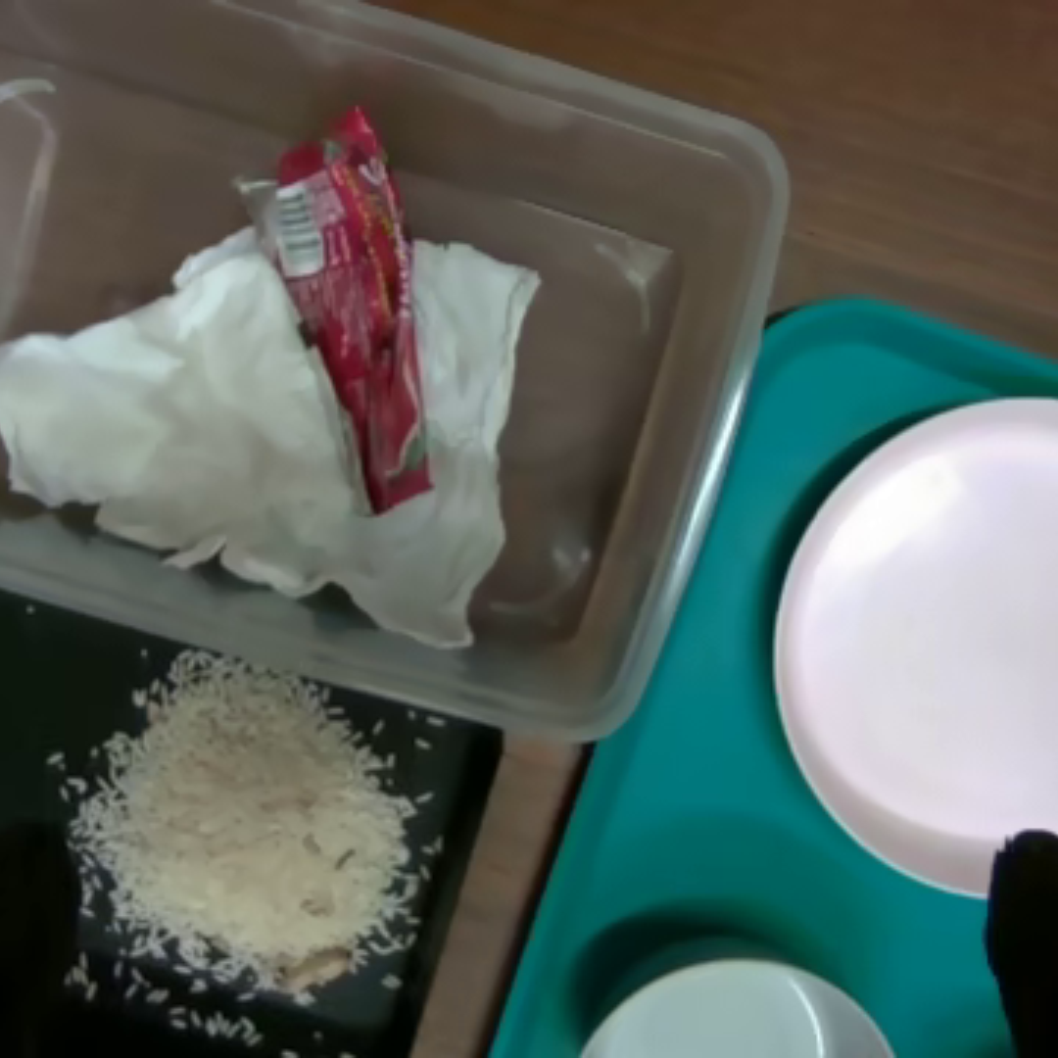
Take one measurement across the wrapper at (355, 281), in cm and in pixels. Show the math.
Real size ≈ 13.2 cm
Opposite edges: (302, 142), (433, 485)
Size in pixels = √((433 − 302)² + (485 − 142)²) = 367 px
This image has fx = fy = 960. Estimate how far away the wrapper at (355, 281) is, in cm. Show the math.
Distance from the camera = focal length × real size / size in pixels = 960 × 13.2 / 367 = 34.5 cm
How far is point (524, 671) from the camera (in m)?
0.32
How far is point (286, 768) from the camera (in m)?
0.37
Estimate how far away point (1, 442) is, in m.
0.36
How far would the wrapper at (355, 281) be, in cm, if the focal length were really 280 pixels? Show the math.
Distance from the camera = focal length × real size / size in pixels = 280 × 13.2 / 367 = 10.1 cm
